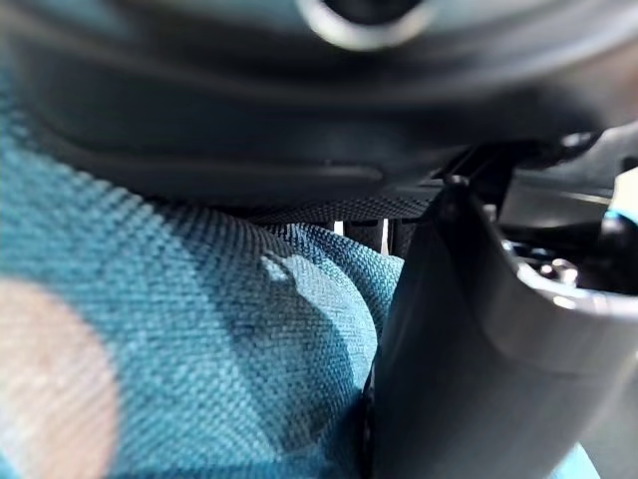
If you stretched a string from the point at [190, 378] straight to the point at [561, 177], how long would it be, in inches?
Approx. 3.4 inches
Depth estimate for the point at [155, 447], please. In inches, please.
Approx. 2.3 inches
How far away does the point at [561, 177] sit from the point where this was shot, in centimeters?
Approx. 6.2 centimeters
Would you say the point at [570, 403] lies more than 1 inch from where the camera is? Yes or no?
Yes
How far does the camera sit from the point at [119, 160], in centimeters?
Approx. 6.0 centimeters
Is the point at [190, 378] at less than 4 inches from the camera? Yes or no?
Yes
